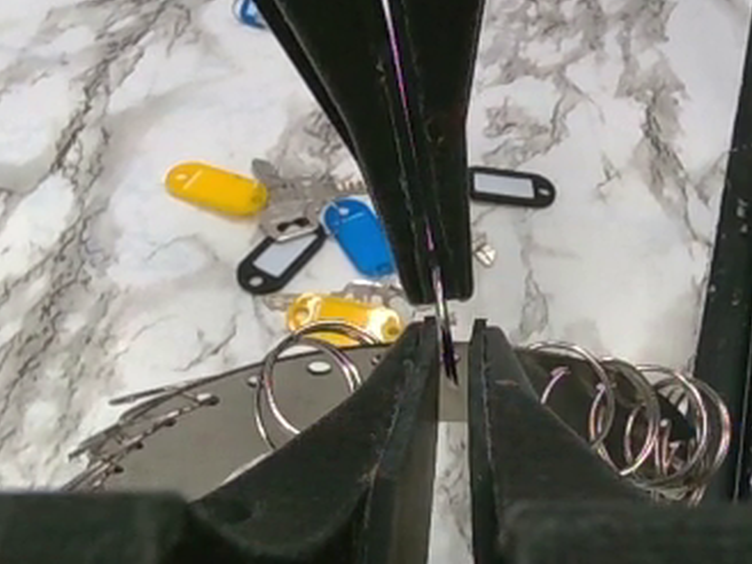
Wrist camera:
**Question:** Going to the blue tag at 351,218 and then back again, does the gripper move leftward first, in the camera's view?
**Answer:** Yes.

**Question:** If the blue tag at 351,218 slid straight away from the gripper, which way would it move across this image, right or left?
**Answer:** Left.

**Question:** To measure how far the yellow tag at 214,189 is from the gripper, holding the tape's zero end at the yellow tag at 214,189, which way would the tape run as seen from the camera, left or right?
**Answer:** Right.

